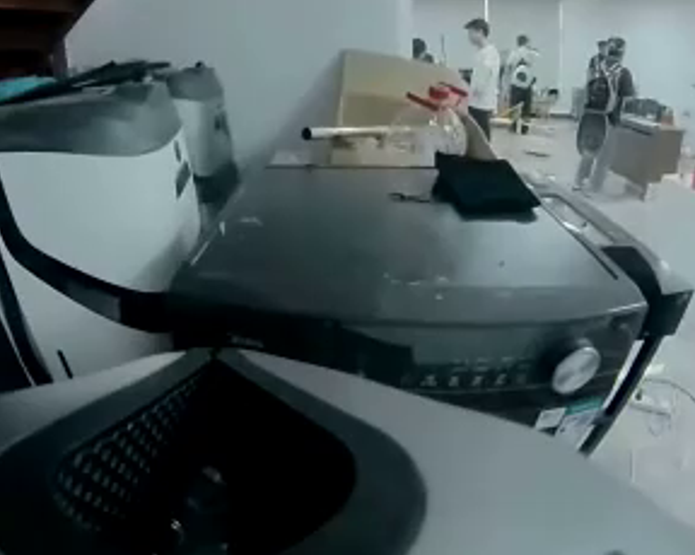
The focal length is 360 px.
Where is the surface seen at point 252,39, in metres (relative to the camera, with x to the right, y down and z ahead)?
(-0.377, -1.058, 1.370)

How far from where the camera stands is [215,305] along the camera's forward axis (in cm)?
41.0

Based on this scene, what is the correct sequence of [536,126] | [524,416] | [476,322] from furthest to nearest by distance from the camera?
[536,126] > [524,416] > [476,322]

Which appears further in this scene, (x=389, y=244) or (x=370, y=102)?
(x=370, y=102)

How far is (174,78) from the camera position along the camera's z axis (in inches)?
40.41

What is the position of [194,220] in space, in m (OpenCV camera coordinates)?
(-0.365, -0.128, 0.824)

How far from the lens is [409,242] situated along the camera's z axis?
545 millimetres

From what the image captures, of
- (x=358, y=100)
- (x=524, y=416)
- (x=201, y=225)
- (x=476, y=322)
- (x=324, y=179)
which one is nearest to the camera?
(x=476, y=322)

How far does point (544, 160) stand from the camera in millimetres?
4258

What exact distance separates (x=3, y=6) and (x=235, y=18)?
1.020 metres

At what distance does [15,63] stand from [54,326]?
65.85 inches

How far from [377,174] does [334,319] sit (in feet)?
1.567

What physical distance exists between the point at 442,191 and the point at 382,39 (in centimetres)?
114.8

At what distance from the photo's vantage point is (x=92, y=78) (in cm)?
52.3

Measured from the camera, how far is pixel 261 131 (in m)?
1.633

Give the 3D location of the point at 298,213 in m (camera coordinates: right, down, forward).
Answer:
(-0.081, -0.106, 0.614)

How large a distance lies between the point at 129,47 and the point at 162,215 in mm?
1364

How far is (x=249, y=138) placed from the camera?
1.648 m

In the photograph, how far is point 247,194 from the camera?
679 mm

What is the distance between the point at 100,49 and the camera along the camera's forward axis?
127.9cm

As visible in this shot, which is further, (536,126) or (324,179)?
(536,126)

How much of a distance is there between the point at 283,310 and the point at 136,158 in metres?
0.392

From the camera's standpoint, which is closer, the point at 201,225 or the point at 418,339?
the point at 418,339
